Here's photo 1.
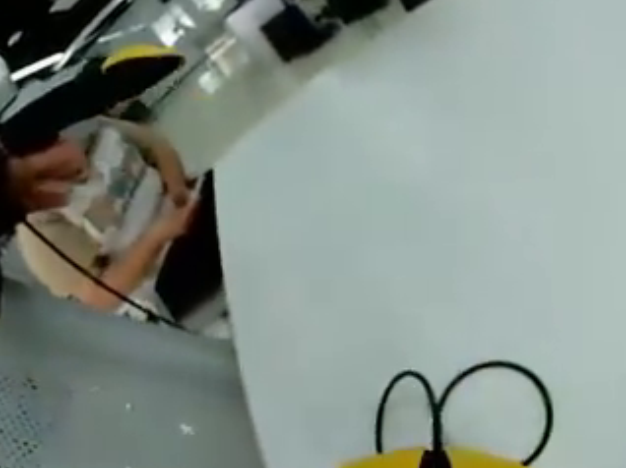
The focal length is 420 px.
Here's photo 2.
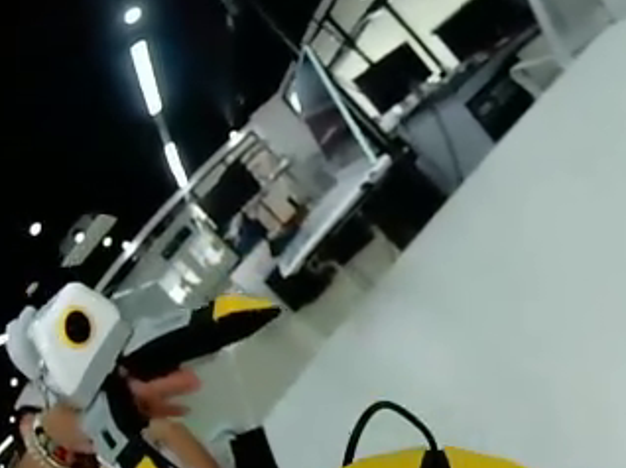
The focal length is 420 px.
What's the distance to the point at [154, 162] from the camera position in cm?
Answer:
Approximately 461.9 cm.
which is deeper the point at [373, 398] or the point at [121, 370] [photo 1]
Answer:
The point at [121, 370] is the more distant one.
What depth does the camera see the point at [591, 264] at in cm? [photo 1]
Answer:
Looks like 13.2 cm.
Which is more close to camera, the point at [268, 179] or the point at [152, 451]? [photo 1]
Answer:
That's the point at [152, 451].
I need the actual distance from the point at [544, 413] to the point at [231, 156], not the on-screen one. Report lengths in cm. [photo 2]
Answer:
Roughly 518.1 cm in a straight line.
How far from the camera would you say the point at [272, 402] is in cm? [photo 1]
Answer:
The depth is 19.6 cm.
